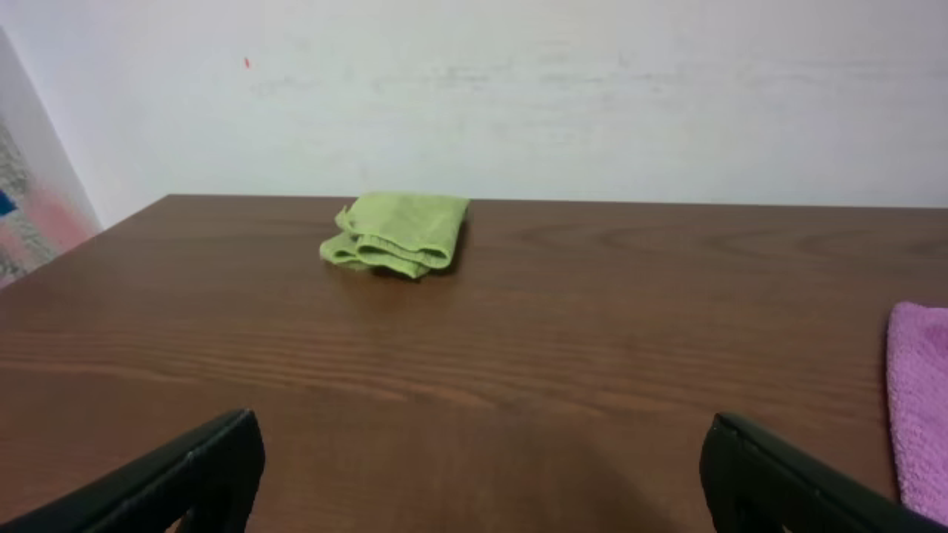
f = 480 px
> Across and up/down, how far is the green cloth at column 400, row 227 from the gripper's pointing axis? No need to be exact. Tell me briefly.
Move 8 cm to the left and 10 cm down.
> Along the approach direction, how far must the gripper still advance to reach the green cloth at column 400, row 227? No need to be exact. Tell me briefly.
38 cm ahead.
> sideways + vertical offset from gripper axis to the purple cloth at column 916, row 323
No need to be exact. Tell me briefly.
Shift 34 cm to the right and 13 cm down.
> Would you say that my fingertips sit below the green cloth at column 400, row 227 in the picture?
Yes.
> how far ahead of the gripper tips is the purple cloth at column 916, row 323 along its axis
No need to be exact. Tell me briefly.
25 cm or so.
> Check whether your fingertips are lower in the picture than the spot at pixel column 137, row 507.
No.
